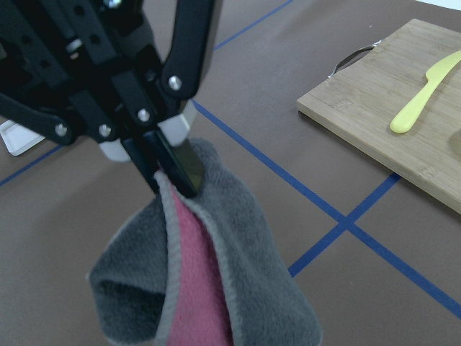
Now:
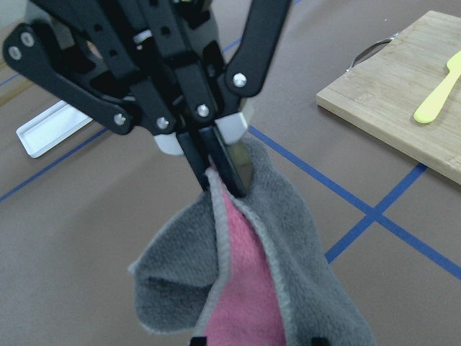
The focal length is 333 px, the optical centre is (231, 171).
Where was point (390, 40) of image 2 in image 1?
[372, 47]
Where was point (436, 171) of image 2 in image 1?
[409, 181]
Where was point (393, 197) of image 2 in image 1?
[366, 206]
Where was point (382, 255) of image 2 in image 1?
[351, 264]
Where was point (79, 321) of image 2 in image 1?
[51, 323]
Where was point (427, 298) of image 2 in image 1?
[392, 309]
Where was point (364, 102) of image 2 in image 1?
[343, 110]
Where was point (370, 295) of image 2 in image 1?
[337, 304]
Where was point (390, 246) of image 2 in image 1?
[359, 256]
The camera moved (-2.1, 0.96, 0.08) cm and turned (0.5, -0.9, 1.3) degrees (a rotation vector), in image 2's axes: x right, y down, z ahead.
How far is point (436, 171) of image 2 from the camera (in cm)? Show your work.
In image 1: (409, 181)
Lens distortion: small
Without the rotation = (409, 181) rotated by (-0.5, 0.9, -1.3) degrees = (416, 180)
Disparity in x = 416 - 436 = -20 px
Pixels from centre = 416 - 231 = 185 px
Depth = (focal length * move right - pixels from centre * move ahead) / disparity = (333 * (-2.1) - 185 * 0.08) / (-20) = (-699.3 - 14.8) / (-20) = -714.1 / (-20) = 35.7 cm
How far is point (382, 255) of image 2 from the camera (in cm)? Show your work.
In image 1: (351, 264)
Lens distortion: small
Without the rotation = (351, 264) rotated by (-0.5, 0.9, -1.3) degrees = (359, 265)
Disparity in x = 359 - 382 = -23 px
Pixels from centre = 359 - 231 = 128 px
Depth = (focal length * move right - pixels from centre * move ahead) / disparity = (333 * (-2.1) - 128 * 0.08) / (-23) = (-699.3 - 10.24) / (-23) = -709.54 / (-23) = 30.8 cm
